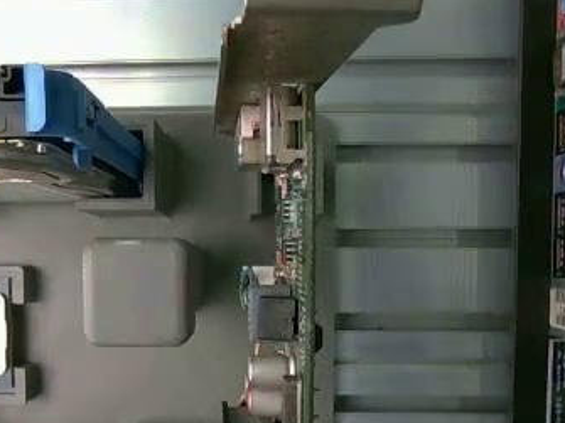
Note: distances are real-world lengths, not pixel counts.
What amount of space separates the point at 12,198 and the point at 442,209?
195 millimetres

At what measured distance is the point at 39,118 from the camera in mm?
153

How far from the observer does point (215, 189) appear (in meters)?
0.314

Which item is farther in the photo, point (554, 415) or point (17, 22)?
point (17, 22)

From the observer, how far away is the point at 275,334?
13.3cm

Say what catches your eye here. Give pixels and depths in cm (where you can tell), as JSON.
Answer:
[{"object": "gpu", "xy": [301, 299], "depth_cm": 13.0}, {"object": "pale metal bracket", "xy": [309, 2]}]

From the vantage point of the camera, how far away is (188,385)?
1.008ft

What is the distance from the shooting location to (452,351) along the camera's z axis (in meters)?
0.315

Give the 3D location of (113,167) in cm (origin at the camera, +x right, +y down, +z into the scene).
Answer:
(-5.8, -1.5, 22.8)

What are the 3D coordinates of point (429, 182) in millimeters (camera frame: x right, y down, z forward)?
(67, -12, 319)

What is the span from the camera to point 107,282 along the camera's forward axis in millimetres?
170

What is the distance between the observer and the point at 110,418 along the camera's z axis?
30.4 cm

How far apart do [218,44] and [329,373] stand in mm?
164

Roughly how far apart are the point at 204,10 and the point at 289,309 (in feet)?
0.736

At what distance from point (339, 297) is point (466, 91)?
111 millimetres

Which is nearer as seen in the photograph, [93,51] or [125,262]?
[125,262]

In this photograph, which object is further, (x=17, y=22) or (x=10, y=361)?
(x=17, y=22)

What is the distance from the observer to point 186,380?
307 millimetres
